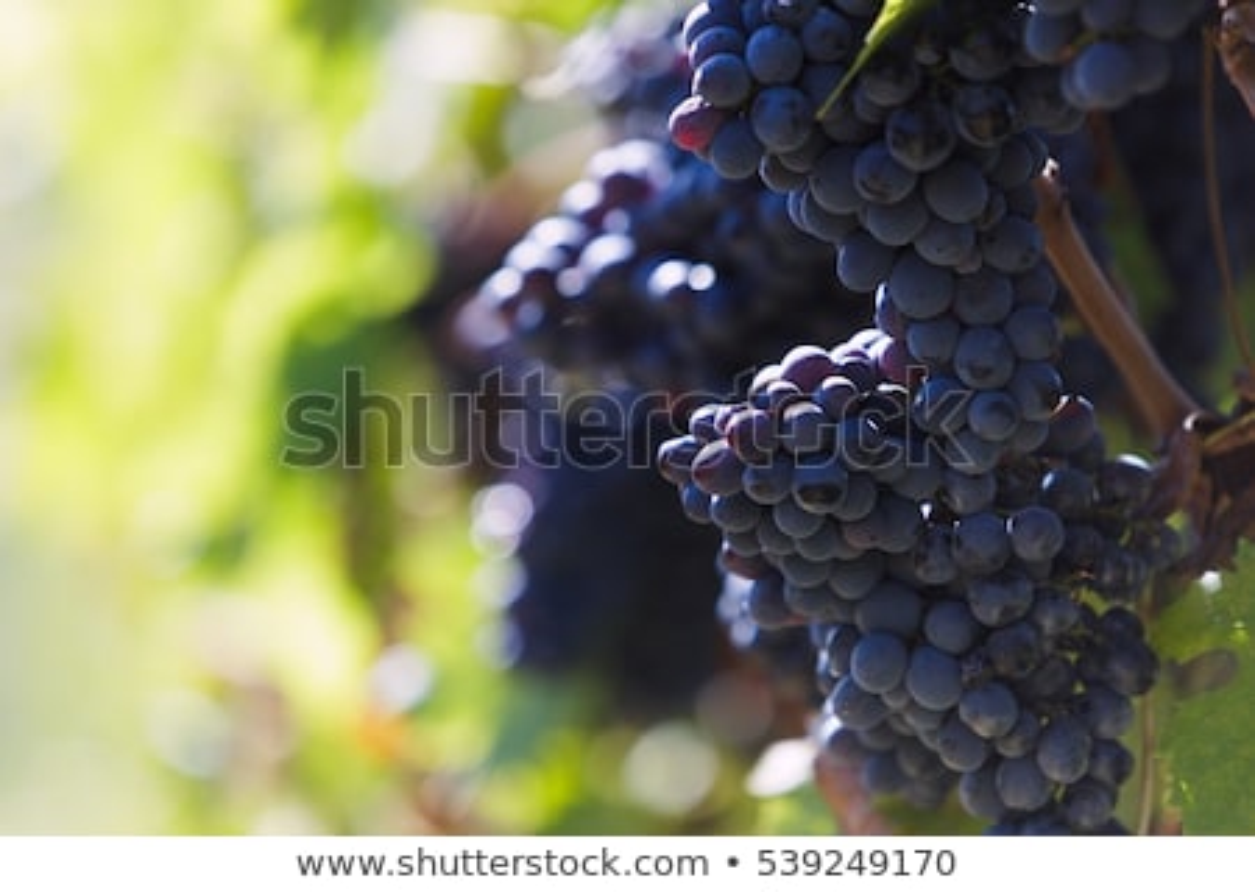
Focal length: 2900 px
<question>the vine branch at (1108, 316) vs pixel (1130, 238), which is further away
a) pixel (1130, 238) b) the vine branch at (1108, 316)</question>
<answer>a</answer>
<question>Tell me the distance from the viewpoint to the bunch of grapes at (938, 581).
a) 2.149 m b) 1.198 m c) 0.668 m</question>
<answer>c</answer>
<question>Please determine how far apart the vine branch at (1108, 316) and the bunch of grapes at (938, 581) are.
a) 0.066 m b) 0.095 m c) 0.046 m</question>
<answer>b</answer>
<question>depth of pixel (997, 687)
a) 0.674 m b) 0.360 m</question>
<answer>a</answer>
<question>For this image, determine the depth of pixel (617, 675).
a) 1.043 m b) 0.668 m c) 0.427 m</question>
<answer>a</answer>
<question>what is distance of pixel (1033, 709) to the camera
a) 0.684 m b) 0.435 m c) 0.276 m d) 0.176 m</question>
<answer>a</answer>
